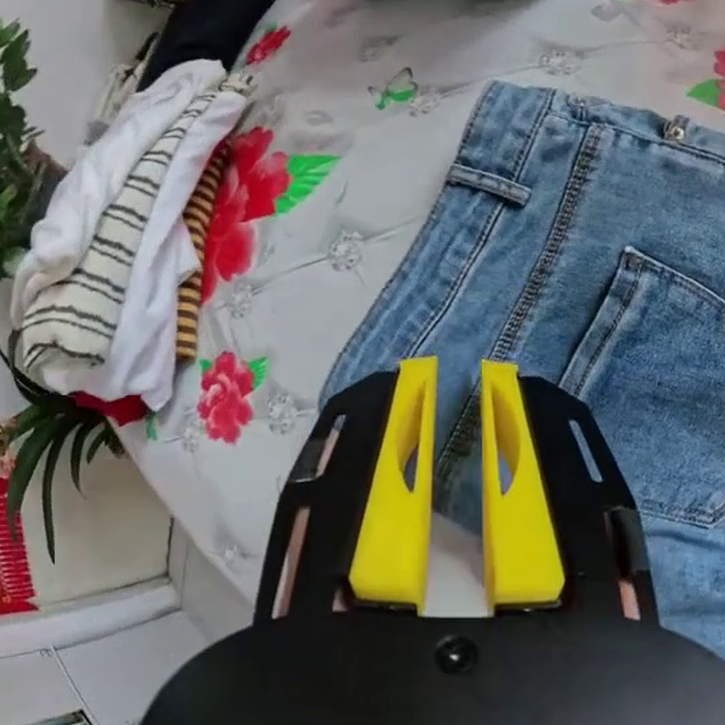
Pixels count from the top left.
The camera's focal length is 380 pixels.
Of the blue jeans at [701, 339] and the bed at [354, 112], the camera is closer to the blue jeans.
Of the surface at [346, 198] and the surface at [175, 467], the camera is closer to the surface at [346, 198].
Of the surface at [208, 333] and the surface at [704, 302], the camera is closer to the surface at [704, 302].
The surface at [716, 90] has a depth from the camera of 14 centimeters.
From the viewpoint of this photo, the surface at [285, 442] is 29 centimeters away.
A string stretched from the bed at [354, 112] to the surface at [285, 442] would measure 28 centimeters.
